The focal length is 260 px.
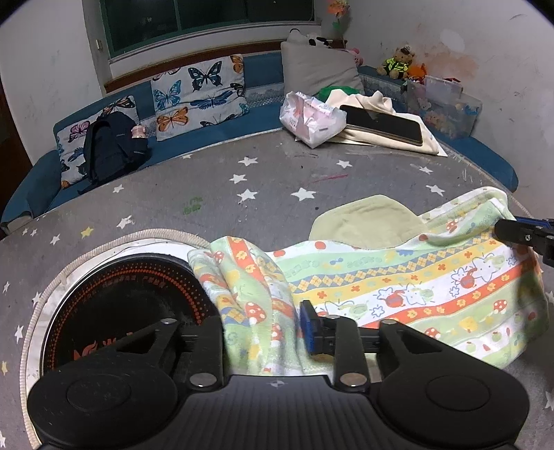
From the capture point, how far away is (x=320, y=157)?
0.390 metres

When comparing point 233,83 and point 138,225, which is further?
point 233,83

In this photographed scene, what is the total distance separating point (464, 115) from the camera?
101.1 cm

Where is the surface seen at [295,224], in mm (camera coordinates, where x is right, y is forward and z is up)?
(19, 287, 22)

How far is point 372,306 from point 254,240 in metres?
0.145

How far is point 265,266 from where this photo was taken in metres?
0.158

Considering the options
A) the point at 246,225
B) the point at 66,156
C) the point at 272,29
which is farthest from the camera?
the point at 272,29

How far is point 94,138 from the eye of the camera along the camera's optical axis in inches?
39.54

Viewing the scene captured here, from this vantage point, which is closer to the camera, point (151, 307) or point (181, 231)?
point (151, 307)

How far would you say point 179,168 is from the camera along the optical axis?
40.4cm

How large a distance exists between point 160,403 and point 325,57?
2.036m

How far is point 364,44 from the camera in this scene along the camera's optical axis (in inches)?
63.49

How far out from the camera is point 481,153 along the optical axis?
3.332 ft

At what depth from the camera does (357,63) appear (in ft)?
5.600

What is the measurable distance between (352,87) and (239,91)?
80.0 centimetres

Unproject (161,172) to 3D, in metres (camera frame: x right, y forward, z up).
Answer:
(-0.202, 0.402, 0.122)

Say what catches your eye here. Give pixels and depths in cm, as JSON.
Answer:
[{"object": "pink plastic bag", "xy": [311, 118], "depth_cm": 38.6}, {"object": "phone", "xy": [384, 125], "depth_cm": 41.8}, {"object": "round black induction cooker", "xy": [114, 305], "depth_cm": 23.0}, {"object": "backpack", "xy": [114, 145], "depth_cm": 103.5}, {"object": "grey star-print table", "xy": [263, 180], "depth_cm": 35.2}]

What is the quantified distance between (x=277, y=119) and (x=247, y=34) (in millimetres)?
1274
